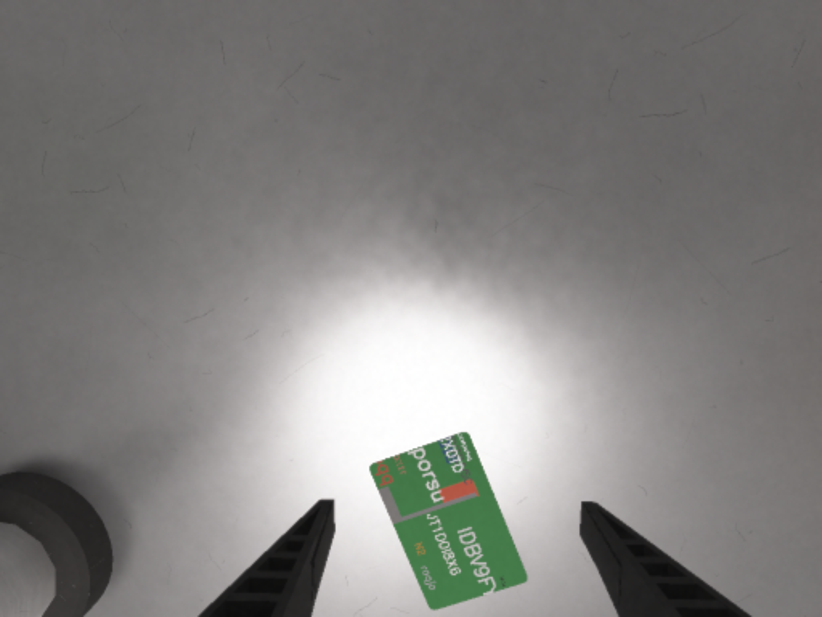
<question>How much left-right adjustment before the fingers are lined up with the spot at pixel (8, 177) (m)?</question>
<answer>left 0.211 metres</answer>
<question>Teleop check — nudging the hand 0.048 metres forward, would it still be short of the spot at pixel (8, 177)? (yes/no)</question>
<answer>yes</answer>
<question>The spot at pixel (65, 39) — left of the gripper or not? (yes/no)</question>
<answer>yes</answer>
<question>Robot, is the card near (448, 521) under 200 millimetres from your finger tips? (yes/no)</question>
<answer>yes</answer>
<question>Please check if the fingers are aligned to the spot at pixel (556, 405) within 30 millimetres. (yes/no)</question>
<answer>no</answer>
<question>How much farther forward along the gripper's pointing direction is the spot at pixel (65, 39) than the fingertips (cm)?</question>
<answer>11.3 centimetres</answer>
